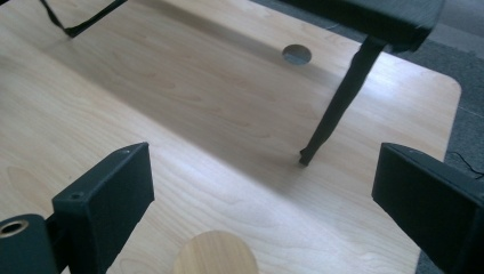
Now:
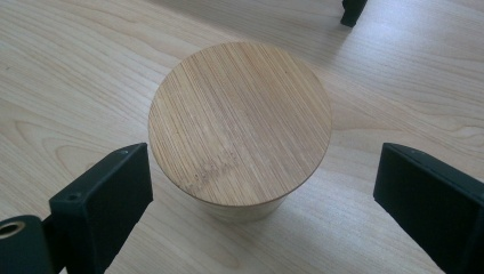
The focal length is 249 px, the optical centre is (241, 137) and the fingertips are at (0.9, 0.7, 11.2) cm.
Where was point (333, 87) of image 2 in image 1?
[286, 213]
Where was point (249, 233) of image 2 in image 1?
out of view
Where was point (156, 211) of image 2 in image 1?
out of view
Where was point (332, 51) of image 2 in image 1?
[290, 185]
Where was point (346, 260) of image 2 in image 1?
out of view
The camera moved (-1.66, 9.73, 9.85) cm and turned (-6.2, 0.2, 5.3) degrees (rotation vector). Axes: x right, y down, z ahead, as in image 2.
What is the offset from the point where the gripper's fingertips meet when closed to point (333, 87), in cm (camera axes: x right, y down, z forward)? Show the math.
Same point in image 1: (286, 213)
Lens distortion: small
Corrected for the turn = (286, 213) rotated by (6.2, -0.2, -5.3) degrees = (289, 180)
Disparity in y = 180 − 87 = 93 px
Pixels from centre = 180 − 137 = 43 px
Depth = (focal length × move down − pixels from centre × move ahead) ÷ disparity = (249 × 9.73 − 43 × 9.85) ÷ 93 = (2422.77 − 423.55) ÷ 93 = 1999.22 ÷ 93 = 21.5 cm
Right of the camera = (x − centre x) × depth ÷ focal length = (333 − 241) × 21.5 ÷ 249 = 7.9 cm
Down from the camera = (y − centre y) × depth ÷ focal length = (87 − 137) × 21.5 ÷ 249 = -4.3 cm
From the fingertips = (right, down, depth) − fingertips = (7.9, -4.3, 21.5) − (0.9, 0.7, 11.2) = (7.0, -5.0, 10.3) cm
Between the fingers? no
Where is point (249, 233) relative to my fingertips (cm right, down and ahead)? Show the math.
Same point in image 1: out of view, so can't triangulate
Depth by eye ≈ 18.1 cm
Right of the camera = (x − centre x) × depth ÷ focal length = (249 − 241) × 18.1 ÷ 249 = 0.6 cm
Down from the camera = (y − centre y) × depth ÷ focal length = (233 − 137) × 18.1 ÷ 249 = 7.0 cm
From the fingertips = (right, down, depth) − fingertips = (0.6, 7.0, 18.1) − (0.9, 0.7, 11.2) = (-0.3, 6.3, 6.9) cm
Between the fingers? no
